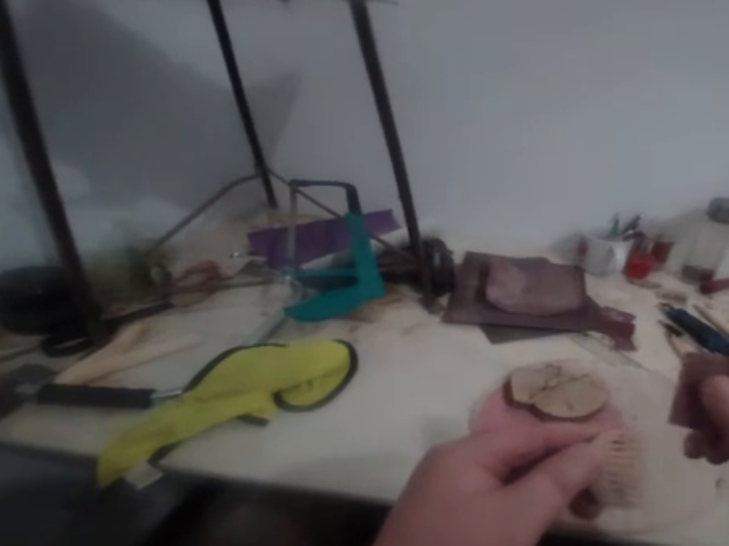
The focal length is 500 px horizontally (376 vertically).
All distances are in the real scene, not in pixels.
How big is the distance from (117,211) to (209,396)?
0.431 meters

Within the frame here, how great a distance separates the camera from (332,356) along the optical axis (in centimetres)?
61.8

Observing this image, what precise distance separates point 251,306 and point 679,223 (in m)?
0.742

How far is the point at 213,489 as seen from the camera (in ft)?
3.568

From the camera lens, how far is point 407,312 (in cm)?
74.0

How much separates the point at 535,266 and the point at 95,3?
770 mm

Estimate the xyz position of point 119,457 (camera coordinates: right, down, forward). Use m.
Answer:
(-0.214, 0.228, 0.539)

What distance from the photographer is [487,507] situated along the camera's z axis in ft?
0.655

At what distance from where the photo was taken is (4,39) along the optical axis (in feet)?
1.674

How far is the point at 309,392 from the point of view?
593mm

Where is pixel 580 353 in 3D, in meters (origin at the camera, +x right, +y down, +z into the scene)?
(0.280, 0.142, 0.614)

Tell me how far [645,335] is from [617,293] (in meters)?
0.138

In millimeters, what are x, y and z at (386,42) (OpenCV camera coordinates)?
(69, -730, 1328)

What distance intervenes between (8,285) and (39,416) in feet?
0.727

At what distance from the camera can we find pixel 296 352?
62.0 centimetres

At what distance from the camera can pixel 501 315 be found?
711 millimetres

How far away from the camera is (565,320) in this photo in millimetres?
689
